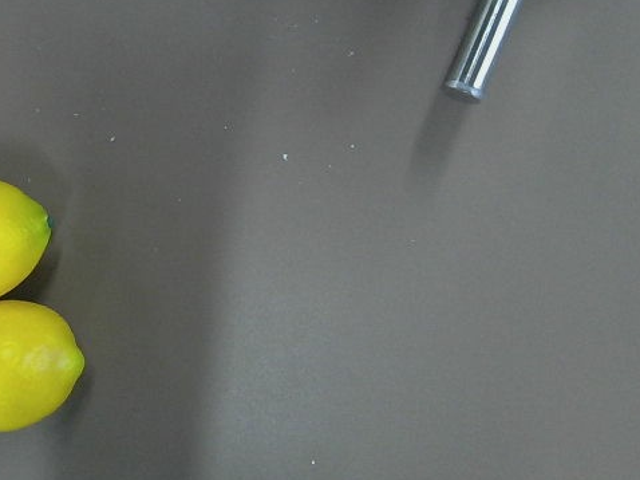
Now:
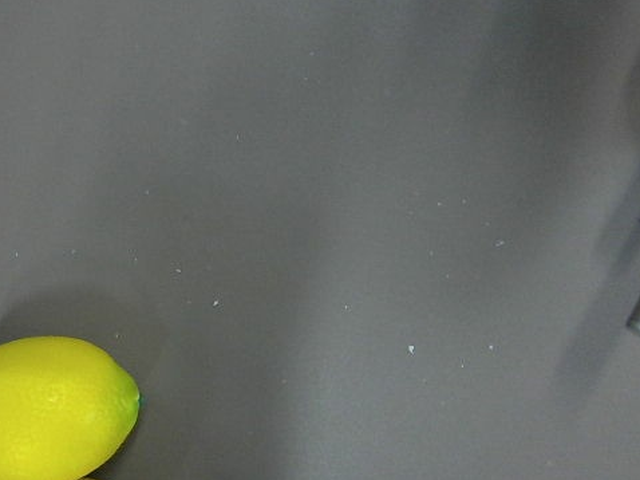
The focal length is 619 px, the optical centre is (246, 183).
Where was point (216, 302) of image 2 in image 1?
[112, 138]
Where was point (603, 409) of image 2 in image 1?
[451, 186]
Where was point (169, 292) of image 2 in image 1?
[71, 135]
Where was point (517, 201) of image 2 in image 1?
[361, 16]
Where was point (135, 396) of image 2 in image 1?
[44, 217]
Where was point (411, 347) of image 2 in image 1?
[285, 155]
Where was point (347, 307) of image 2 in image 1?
[227, 128]
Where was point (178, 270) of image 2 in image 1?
[77, 114]
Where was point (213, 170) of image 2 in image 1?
[97, 21]
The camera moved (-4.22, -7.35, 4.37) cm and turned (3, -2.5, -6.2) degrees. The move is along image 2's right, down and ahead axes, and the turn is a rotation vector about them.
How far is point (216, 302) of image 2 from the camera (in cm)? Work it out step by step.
Match in image 1: (112, 138)
Lens distortion: small
With the camera's turn undone = (112, 138) rotated by (-3, 2.5, 6.2) degrees = (144, 158)
Disparity in y = 158 − 302 = -144 px
Pixels from centre = 158 − 183 = -25 px
Depth = (focal length × move down − pixels from centre × move ahead) / disparity = (619 × (-7.35) − (-25) × 4.37) / (-144) = (-4549.65 − (-109.25)) / (-144) = -4440.4 / (-144) = 30.8 cm
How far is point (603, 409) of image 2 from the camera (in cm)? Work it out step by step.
Match in image 1: (451, 186)
Lens distortion: small
With the camera's turn undone = (451, 186) rotated by (-3, 2.5, 6.2) degrees = (479, 243)
Disparity in y = 243 − 409 = -166 px
Pixels from centre = 243 − 183 = 60 px
Depth = (focal length × move down − pixels from centre × move ahead) / disparity = (619 × (-7.35) − 60 × 4.37) / (-166) = (-4549.65 − 262.2) / (-166) = -4811.85 / (-166) = 29.0 cm
